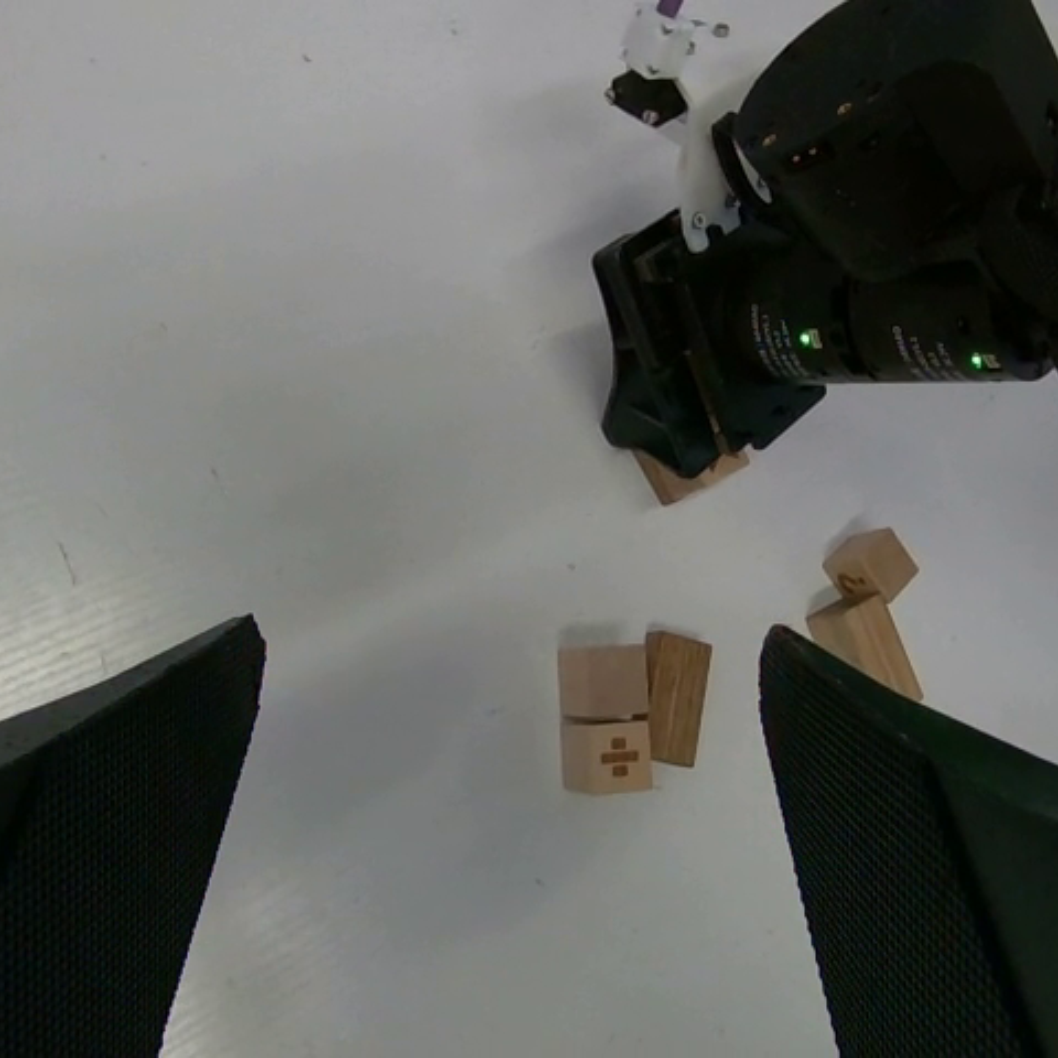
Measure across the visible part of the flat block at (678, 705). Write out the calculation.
Physical span: about 6.1 cm
Opposite edges: (678, 633), (678, 765)
Span in the image = 765 - 633 = 132 px
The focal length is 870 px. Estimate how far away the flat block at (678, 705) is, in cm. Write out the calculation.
Distance from the camera = focal length * physical span / span in the image = 870 * 6.1 / 132 = 40.2 cm
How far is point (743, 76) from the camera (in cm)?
28.9
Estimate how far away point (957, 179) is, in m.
0.22
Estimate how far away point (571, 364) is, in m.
0.43
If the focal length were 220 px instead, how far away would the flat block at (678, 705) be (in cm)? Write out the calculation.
Distance from the camera = focal length * physical span / span in the image = 220 * 6.1 / 132 = 10.2 cm
